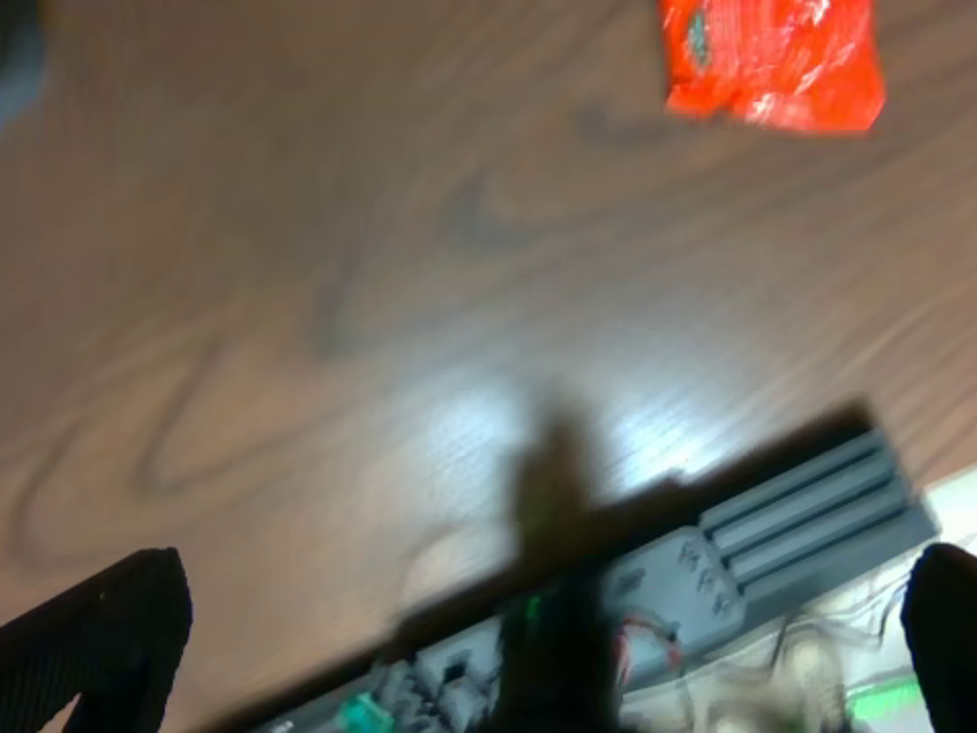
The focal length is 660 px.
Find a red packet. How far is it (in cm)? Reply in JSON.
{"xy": [772, 58], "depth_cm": 26.2}
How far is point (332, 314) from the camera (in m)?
0.33
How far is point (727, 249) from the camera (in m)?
0.31
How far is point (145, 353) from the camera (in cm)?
34.3
